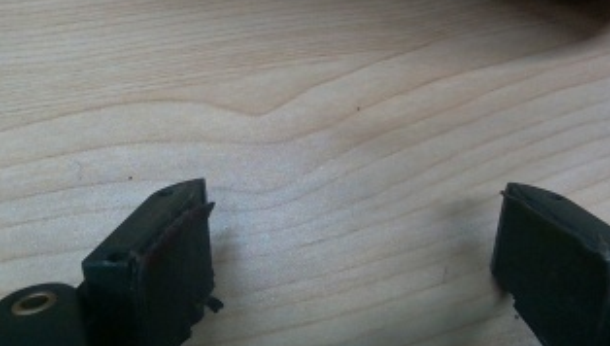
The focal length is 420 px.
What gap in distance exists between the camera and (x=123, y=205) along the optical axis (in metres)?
0.111

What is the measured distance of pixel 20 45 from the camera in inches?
5.36

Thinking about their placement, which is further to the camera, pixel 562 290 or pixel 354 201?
pixel 354 201

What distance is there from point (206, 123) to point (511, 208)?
82 mm

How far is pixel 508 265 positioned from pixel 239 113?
8.0cm

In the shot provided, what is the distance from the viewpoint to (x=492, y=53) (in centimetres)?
13.2

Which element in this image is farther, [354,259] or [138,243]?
[354,259]

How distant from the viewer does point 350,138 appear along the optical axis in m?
0.119

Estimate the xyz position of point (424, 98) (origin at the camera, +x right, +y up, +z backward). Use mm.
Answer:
(35, 22, -125)

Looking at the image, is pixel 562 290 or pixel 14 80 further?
pixel 14 80

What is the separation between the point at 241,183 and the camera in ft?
0.371

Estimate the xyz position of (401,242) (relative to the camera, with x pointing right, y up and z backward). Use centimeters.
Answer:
(2.4, -1.7, -10.5)

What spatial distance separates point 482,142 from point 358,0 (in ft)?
0.208

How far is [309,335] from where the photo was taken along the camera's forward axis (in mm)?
96

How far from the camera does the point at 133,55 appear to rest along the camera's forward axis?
0.133 m

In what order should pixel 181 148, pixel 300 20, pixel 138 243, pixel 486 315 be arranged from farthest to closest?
1. pixel 300 20
2. pixel 181 148
3. pixel 486 315
4. pixel 138 243

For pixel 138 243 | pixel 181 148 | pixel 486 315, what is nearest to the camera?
pixel 138 243

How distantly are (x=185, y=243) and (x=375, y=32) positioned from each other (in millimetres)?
95

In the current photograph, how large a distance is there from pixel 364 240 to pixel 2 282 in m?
0.089

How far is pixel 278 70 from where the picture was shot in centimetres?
13.0

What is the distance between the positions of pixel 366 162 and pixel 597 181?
6.3cm

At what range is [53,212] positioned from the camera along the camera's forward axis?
11.0cm

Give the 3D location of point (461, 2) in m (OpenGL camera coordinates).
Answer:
(0.052, 0.057, -0.142)
